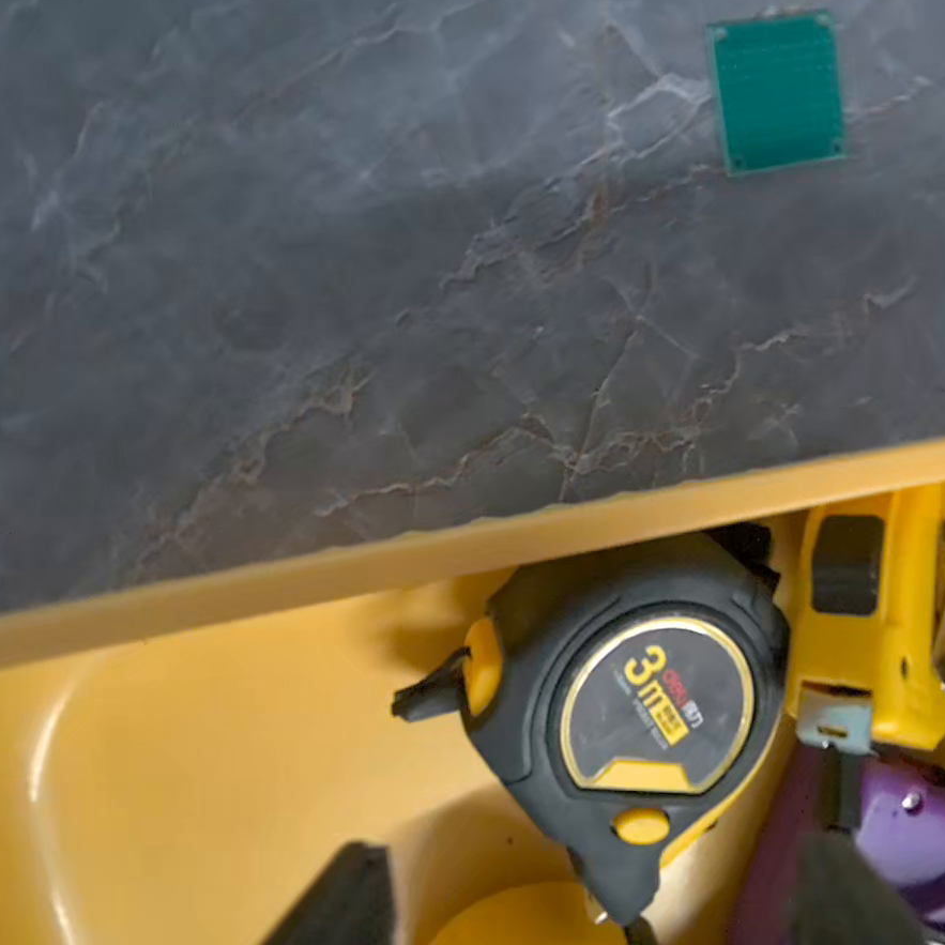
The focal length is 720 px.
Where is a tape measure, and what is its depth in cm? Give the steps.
Location: (612, 675)
Edge pixels: (519, 803), (746, 563)
Span in the image = √((746 − 519)² + (803 − 563)²) = 330 px
Physical span ≈ 6.1 cm
Depth = focal length × physical span ÷ span in the image = 720 × 6.1 ÷ 330 = 13.3 cm
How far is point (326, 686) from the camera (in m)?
0.158
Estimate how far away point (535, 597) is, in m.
0.136
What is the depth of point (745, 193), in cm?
16.3
